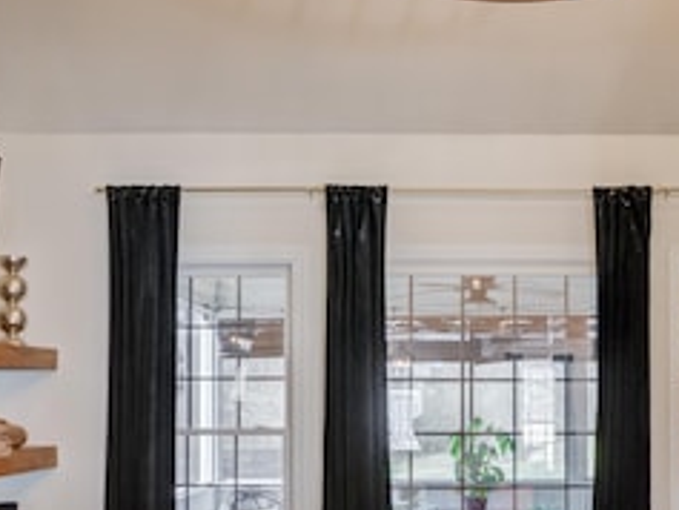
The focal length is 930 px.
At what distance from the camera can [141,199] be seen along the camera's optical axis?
5003 mm

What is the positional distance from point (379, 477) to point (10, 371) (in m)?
1.94

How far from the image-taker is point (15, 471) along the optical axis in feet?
14.2

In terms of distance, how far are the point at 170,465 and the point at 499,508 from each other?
173 cm

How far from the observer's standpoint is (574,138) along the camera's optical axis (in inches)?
194

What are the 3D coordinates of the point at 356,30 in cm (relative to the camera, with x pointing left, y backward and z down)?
(-10, -453, -102)

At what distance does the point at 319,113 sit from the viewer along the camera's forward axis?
4946 millimetres

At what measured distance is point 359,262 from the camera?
4793 mm

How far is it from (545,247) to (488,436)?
41.4 inches

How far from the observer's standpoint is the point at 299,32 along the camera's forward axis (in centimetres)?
458

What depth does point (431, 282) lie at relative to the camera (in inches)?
196

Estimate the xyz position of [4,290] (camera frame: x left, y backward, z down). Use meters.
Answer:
(1.67, -4.95, 0.20)

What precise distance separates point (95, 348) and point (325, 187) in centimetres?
146

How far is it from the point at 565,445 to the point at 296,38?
2.45 metres

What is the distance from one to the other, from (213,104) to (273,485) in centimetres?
199

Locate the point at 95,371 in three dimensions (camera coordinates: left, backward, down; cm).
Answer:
(125, -499, 62)

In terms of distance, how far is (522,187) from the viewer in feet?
16.1

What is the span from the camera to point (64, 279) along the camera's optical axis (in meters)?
5.09
